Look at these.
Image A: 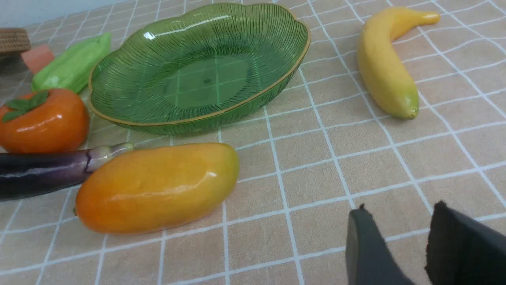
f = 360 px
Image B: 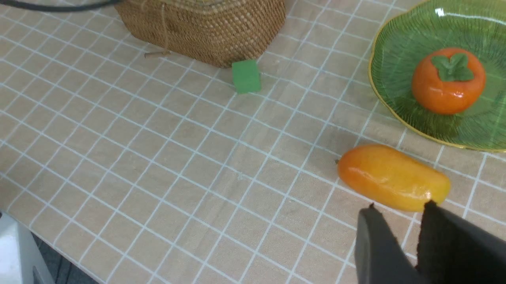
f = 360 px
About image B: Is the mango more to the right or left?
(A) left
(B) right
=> B
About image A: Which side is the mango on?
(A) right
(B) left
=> B
